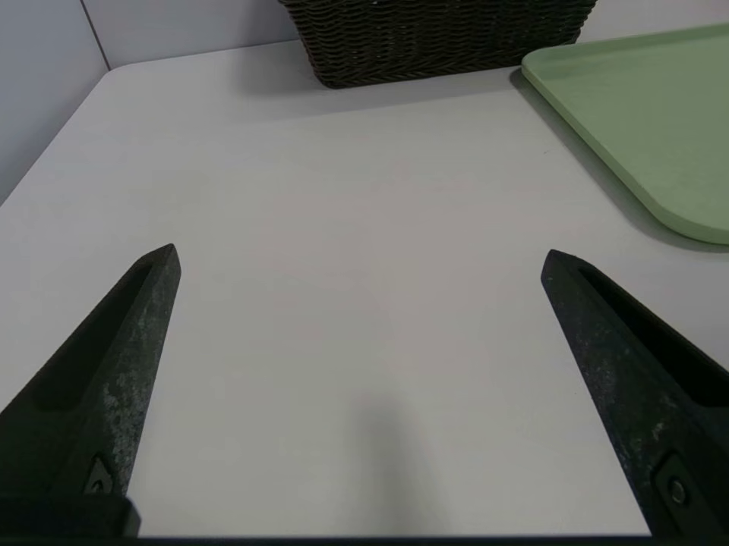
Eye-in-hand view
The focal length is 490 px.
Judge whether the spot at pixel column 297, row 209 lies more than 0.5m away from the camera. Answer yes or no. no
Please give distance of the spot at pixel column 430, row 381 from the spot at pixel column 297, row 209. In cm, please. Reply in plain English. As the crow flies, the spot at pixel column 430, row 381 to the spot at pixel column 297, row 209 is 15.1cm.
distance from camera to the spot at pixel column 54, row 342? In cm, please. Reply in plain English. The spot at pixel column 54, row 342 has a depth from the camera of 24.0cm.
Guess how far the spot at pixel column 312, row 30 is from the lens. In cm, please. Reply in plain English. Seen from the camera, the spot at pixel column 312, row 30 lies at a depth of 40.1cm.
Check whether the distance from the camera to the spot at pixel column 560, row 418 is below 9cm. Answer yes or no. no
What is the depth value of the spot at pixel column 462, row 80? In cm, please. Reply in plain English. The spot at pixel column 462, row 80 appears at a camera distance of 43.7cm.
